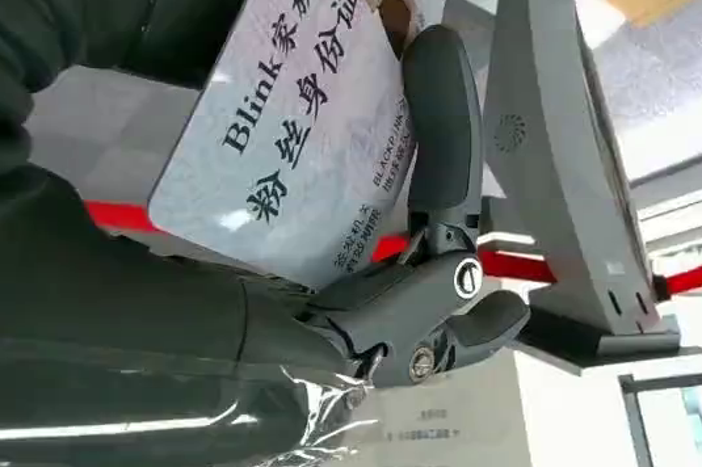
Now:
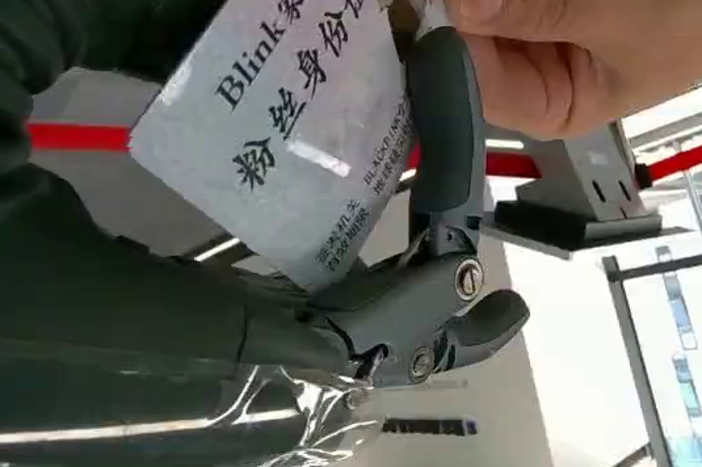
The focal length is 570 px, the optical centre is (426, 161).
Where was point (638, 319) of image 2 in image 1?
[653, 434]
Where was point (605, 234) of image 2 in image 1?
[620, 350]
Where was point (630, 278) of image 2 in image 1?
[645, 390]
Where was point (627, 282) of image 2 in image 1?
[642, 395]
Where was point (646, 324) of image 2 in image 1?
[661, 441]
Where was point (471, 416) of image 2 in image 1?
out of view
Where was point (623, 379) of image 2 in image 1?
out of view
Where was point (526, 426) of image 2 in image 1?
out of view
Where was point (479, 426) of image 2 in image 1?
out of view
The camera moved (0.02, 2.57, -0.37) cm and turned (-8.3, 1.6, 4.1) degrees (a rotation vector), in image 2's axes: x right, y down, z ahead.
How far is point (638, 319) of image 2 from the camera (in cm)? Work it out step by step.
In image 1: (653, 434)
Lens distortion: small
Without the rotation = (653, 434) rotated by (8.3, -1.6, -4.1) degrees = (638, 321)
Disparity in y = 321 - 319 = 2 px, too small to triangulate
Estimated depth ≈ 391.7 cm
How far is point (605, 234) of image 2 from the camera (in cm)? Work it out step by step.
In image 1: (620, 350)
Lens distortion: small
Without the rotation = (620, 350) rotated by (8.3, -1.6, -4.1) degrees = (606, 248)
Disparity in y = 248 - 234 = 14 px
Pixels from centre = 248 - 161 = 87 px
Depth = (focal length * move down - pixels from centre * move ahead) / disparity = (570 * 2.57 - 87 * (-0.37)) / 14 = (1464.9 - (-32.19)) / 14 = 1497.09 / 14 = 106.9 cm
